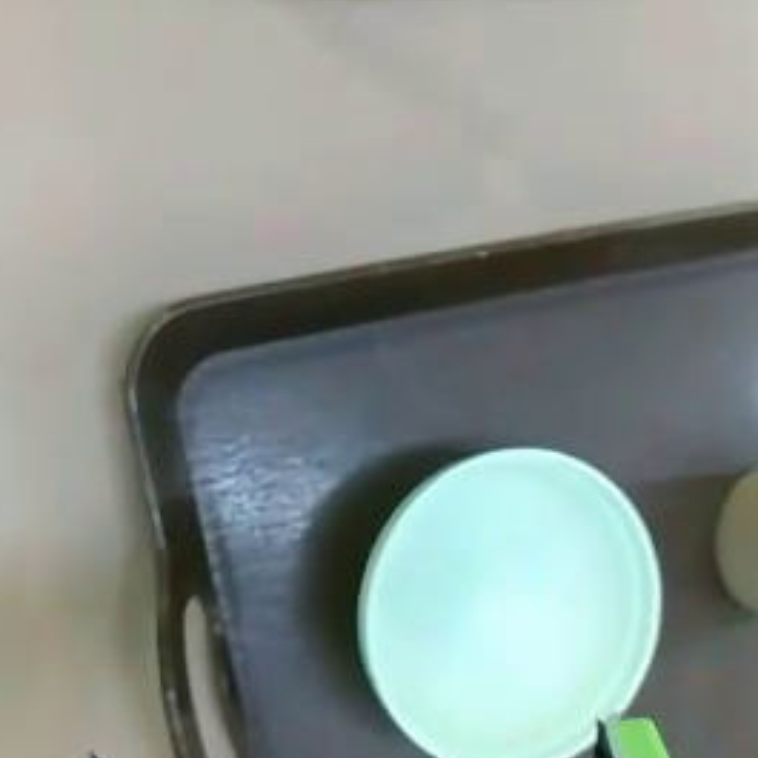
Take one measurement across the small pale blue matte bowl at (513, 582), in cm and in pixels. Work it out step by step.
Real size ≈ 12.1 cm
Edges: (397, 723), (626, 495)
Size in the image = √((626 − 397)² + (723 − 495)²) = 323 px
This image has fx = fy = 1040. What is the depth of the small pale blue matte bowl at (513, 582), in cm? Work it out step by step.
Depth = focal length × real size ÷ size in the image = 1040 × 12.1 ÷ 323 = 39.0 cm
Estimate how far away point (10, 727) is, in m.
0.357
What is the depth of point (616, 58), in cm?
47.9
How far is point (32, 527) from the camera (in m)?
0.366
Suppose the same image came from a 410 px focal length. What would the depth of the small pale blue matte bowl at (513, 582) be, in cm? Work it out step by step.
Depth = focal length × real size ÷ size in the image = 410 × 12.1 ÷ 323 = 15.4 cm
